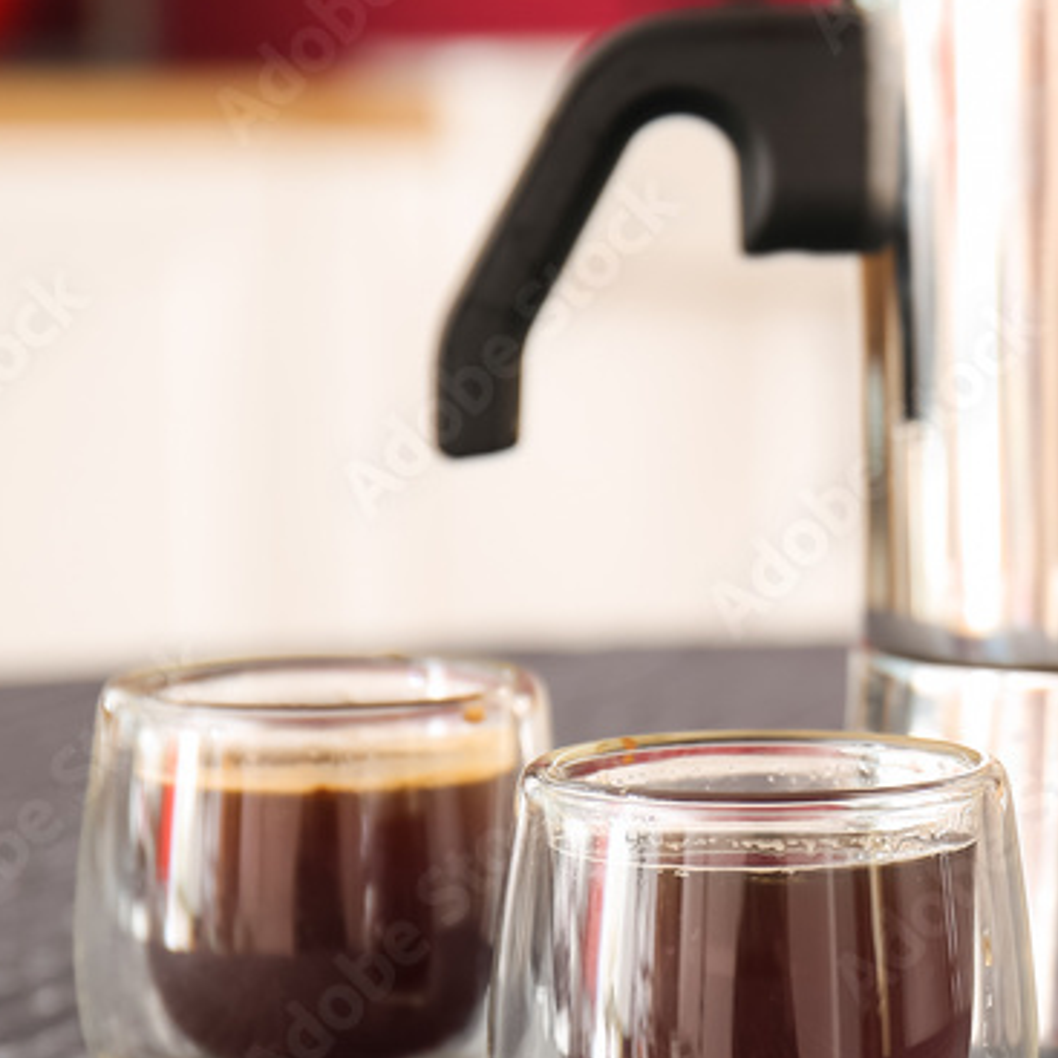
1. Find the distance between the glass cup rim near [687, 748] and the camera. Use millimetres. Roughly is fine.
~720mm.
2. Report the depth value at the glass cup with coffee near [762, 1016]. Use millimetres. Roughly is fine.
~689mm.
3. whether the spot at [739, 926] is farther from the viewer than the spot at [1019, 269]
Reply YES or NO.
NO.
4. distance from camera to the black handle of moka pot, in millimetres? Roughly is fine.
~787mm.
